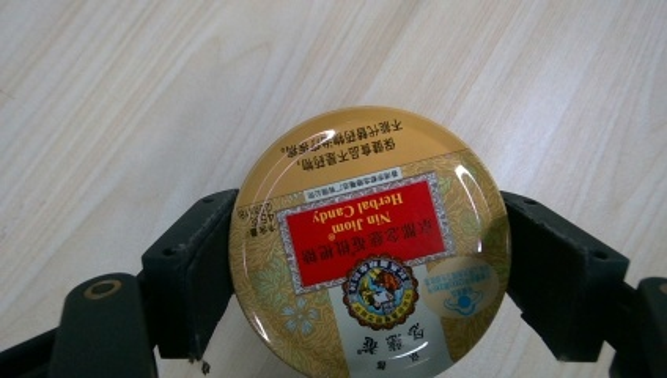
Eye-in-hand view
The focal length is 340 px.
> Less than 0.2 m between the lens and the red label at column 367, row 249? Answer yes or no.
yes
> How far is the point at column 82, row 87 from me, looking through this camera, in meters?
0.149 m
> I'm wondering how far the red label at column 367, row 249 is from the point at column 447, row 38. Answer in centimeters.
12.1 cm
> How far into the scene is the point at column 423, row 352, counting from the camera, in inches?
3.1 in
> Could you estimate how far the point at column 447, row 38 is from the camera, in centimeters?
15.6 cm
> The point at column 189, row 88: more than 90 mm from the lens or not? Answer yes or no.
yes
